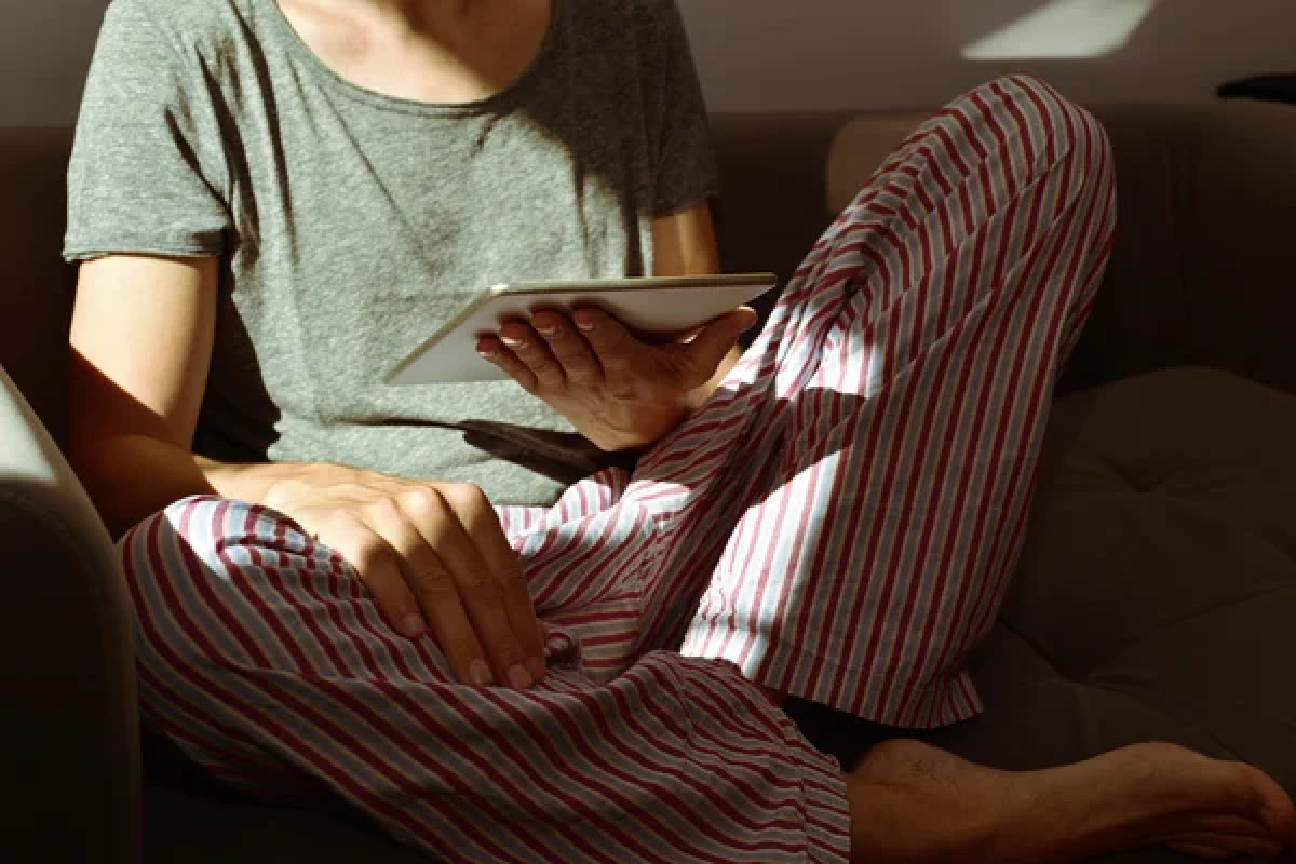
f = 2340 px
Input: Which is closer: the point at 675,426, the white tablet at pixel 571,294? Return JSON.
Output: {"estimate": "white tablet at pixel 571,294"}
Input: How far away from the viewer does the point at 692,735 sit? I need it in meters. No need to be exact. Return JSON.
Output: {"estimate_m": 1.30}
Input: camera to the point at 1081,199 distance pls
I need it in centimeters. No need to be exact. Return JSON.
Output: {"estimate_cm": 149}
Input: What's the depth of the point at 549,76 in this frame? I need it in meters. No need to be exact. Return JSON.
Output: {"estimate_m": 1.59}
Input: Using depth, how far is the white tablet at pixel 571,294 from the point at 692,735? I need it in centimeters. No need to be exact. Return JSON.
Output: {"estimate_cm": 25}
